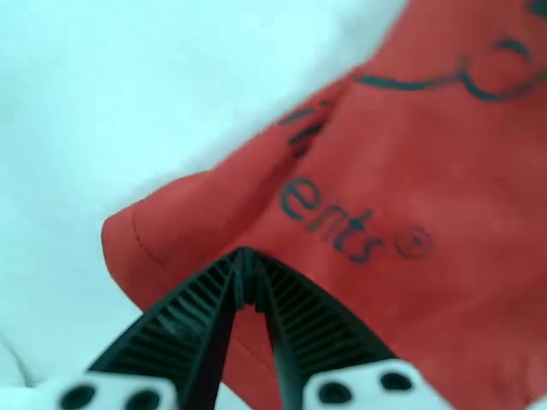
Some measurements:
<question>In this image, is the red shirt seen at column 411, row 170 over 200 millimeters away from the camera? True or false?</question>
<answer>false</answer>
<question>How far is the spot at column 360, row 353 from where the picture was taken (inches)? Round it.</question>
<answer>Looks like 3 inches.</answer>
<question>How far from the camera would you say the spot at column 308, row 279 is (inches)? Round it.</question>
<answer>About 4 inches.</answer>
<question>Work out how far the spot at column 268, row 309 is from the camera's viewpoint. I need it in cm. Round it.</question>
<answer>Somewhere near 11 centimeters.</answer>
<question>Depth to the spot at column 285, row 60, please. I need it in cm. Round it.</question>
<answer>Its depth is about 13 centimeters.</answer>
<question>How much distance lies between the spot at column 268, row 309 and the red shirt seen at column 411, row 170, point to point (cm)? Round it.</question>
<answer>It comes to 7 centimeters.</answer>
